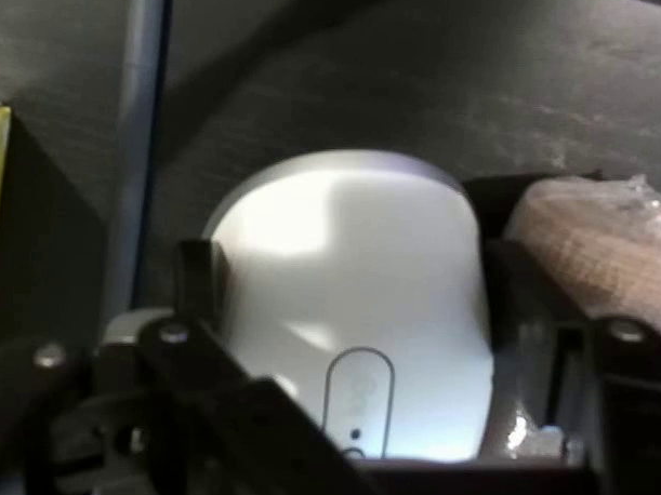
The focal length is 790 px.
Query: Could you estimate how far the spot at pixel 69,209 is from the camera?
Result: approximately 20 centimeters
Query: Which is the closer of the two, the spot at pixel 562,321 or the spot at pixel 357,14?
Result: the spot at pixel 562,321
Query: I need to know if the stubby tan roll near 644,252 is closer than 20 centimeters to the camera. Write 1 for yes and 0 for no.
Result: 1
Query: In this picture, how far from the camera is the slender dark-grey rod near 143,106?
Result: approximately 18 centimeters
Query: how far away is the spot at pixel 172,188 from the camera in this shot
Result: approximately 20 centimeters
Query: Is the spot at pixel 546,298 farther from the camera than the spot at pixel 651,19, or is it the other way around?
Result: the spot at pixel 651,19
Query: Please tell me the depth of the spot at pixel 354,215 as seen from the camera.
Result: approximately 15 centimeters
